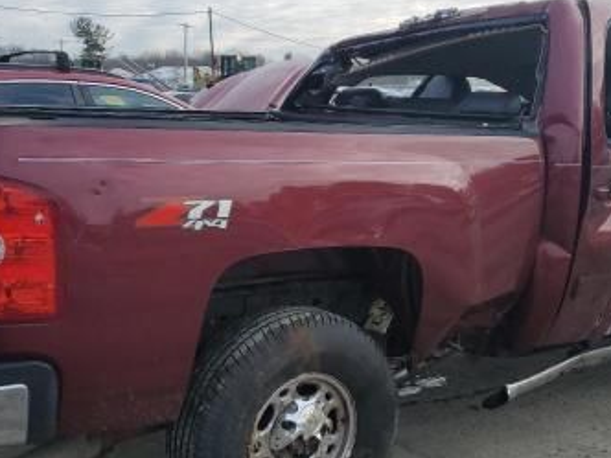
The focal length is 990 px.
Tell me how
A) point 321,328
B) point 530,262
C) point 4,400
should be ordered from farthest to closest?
point 530,262 → point 321,328 → point 4,400

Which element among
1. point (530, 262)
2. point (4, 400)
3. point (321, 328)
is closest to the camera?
point (4, 400)

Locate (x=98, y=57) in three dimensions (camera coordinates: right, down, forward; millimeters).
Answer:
(-10258, -8465, 50054)

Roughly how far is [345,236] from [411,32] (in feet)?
6.57

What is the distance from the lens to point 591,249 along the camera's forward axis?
399 centimetres

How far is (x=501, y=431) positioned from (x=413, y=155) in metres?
1.82

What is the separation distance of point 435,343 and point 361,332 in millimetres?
451

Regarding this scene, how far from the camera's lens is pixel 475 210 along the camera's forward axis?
3.61 m

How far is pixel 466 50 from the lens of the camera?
15.9ft

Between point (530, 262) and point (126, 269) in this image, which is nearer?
point (126, 269)

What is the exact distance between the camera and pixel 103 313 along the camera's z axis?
2.83 m

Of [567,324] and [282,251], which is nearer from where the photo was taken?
[282,251]

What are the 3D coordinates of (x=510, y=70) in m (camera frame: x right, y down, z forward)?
(0.99, -0.76, 4.76)

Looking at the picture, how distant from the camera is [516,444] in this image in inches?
176

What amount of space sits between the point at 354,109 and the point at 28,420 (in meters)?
2.84

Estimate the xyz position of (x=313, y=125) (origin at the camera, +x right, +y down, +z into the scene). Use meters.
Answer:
(0.03, -0.35, 3.37)

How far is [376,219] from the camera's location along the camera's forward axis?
332 centimetres

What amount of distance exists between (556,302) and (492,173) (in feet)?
2.25

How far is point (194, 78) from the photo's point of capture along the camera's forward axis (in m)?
42.8

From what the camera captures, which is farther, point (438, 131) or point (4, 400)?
point (438, 131)

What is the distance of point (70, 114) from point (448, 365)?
3.02m

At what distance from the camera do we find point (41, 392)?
277 cm

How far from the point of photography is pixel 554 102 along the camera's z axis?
393 cm
